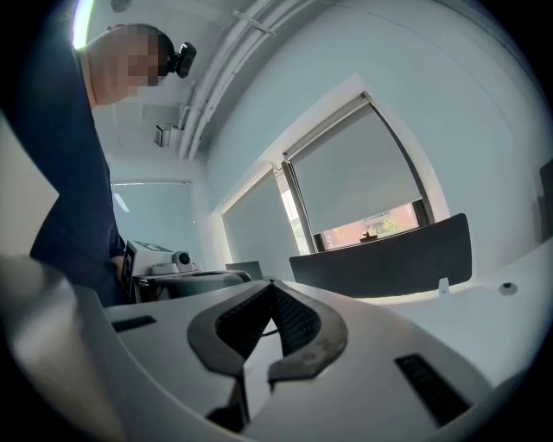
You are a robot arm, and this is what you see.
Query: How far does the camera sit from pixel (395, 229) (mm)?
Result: 621
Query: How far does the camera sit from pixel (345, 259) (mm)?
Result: 502
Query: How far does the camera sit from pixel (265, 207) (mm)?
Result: 1202
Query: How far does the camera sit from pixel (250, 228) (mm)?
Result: 1408
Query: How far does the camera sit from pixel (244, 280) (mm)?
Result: 118
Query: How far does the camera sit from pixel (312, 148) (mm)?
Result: 847
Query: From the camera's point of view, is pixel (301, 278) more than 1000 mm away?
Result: No.
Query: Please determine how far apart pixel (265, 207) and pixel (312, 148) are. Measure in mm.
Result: 642
